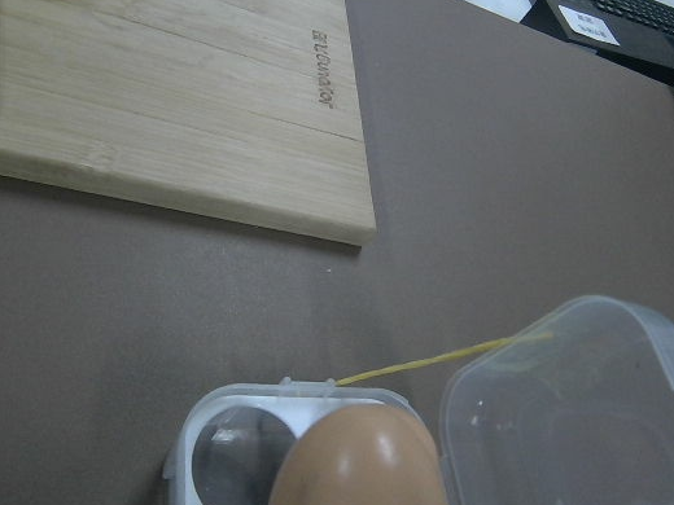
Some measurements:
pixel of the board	(153, 92)
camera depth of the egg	15 cm
